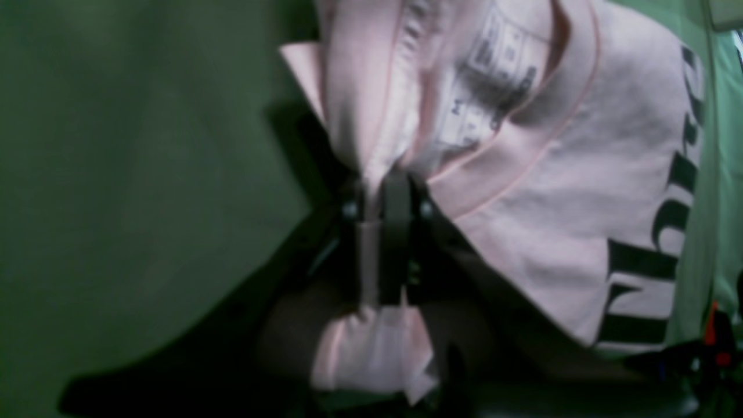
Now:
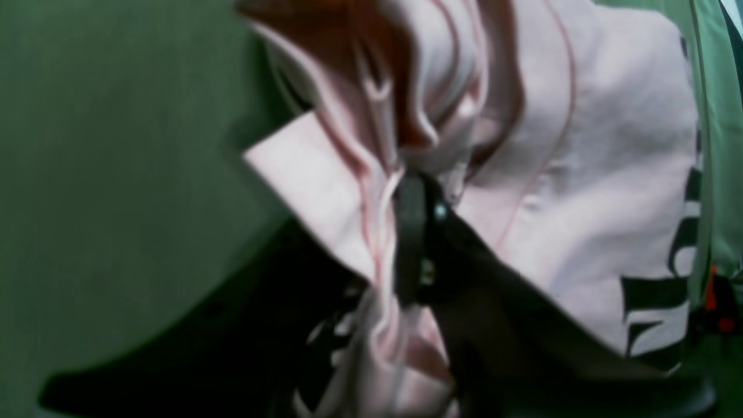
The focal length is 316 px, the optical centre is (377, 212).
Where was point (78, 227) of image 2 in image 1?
[231, 89]
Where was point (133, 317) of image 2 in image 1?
[253, 162]
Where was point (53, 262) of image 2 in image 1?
[212, 107]
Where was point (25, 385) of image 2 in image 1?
[179, 186]
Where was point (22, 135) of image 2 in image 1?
[209, 20]
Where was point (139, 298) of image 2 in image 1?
[259, 151]
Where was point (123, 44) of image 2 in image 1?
out of view
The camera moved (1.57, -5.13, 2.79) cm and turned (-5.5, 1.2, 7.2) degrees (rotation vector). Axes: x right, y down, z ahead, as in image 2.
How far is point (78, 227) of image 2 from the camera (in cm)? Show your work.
Same point in image 1: (231, 89)
Lens distortion: small
Without the rotation = (231, 89) rotated by (5.5, -1.2, -7.2) degrees = (200, 72)
Shift in y = 72 - 227 = -155 px
Pixels from centre = 72 - 212 = -140 px
Depth = (focal length · move down - pixels from centre · move ahead) / shift = (316 · (-5.13) - (-140) · 2.79) / (-155) = (-1621.08 - (-390.6)) / (-155) = -1230.48 / (-155) = 7.9 cm
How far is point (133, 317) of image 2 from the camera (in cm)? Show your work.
Same point in image 1: (253, 162)
Lens distortion: small
Without the rotation = (253, 162) rotated by (5.5, -1.2, -7.2) degrees = (236, 147)
Shift in y = 147 - 317 = -170 px
Pixels from centre = 147 - 212 = -65 px
Depth = (focal length · move down - pixels from centre · move ahead) / shift = (316 · (-5.13) - (-65) · 2.79) / (-170) = (-1621.08 - (-181.35)) / (-170) = -1439.73 / (-170) = 8.5 cm
